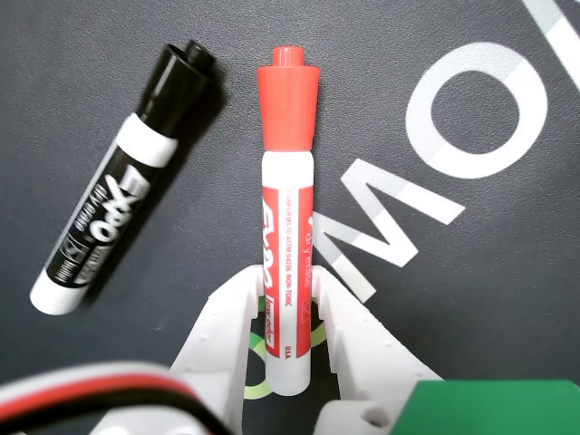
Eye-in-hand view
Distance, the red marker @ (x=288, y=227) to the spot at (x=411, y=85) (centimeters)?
6.5 centimeters
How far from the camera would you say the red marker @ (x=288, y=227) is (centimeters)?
8.7 centimeters
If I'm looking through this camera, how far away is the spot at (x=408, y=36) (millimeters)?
70 millimeters
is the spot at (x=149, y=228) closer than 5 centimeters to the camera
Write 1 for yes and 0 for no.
0
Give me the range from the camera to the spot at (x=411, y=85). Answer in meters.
0.074 meters
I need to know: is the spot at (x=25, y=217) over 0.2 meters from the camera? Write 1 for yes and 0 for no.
0
